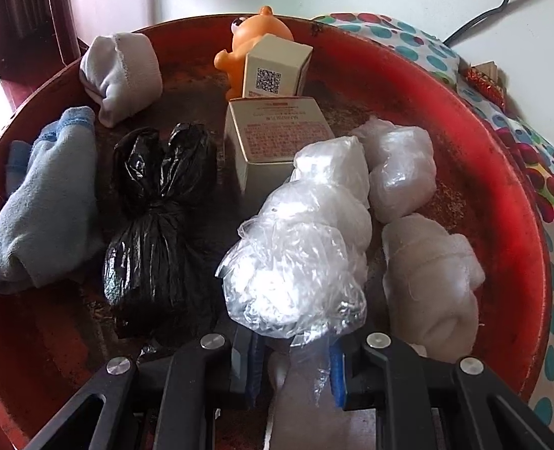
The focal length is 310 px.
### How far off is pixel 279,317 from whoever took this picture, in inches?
3.6 in

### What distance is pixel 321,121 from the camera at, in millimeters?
139 mm

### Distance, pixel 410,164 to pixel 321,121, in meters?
0.051 m

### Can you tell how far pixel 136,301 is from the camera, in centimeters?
9.9 cm

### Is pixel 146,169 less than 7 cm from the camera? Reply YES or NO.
NO

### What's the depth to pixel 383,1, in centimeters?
31.5 cm

